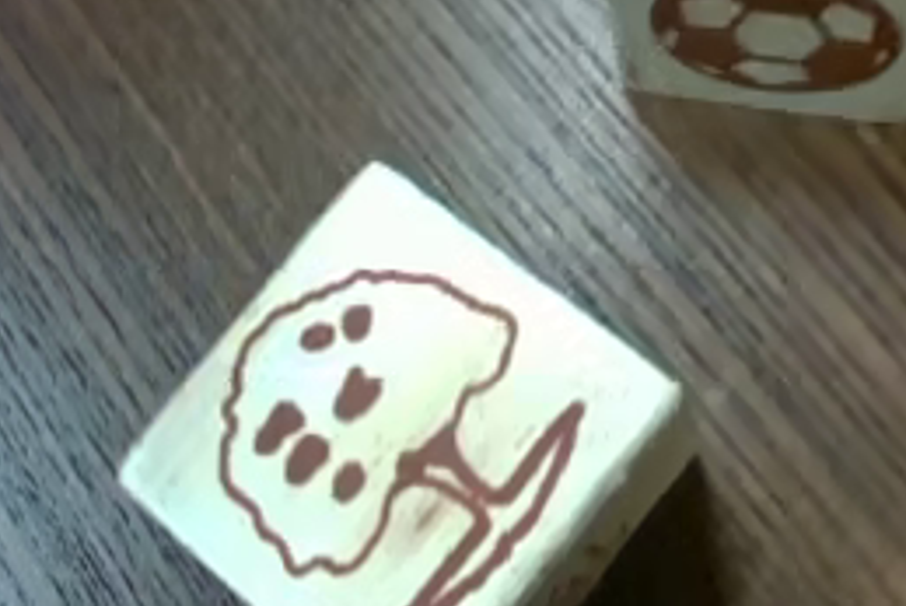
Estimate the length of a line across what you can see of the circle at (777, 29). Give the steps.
True span ~ 2.1 cm
Edge pixels: (652, 29), (900, 29)
Span in pixels = 900 - 652 = 248 px
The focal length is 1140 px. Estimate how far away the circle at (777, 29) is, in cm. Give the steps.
Distance from the camera = focal length * true span / span in pixels = 1140 * 2.1 / 248 = 9.7 cm
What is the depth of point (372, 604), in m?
0.075
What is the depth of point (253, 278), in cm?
11.5
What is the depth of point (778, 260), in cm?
10.8
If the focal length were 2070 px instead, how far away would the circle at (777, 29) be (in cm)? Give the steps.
Distance from the camera = focal length * true span / span in pixels = 2070 * 2.1 / 248 = 17.5 cm
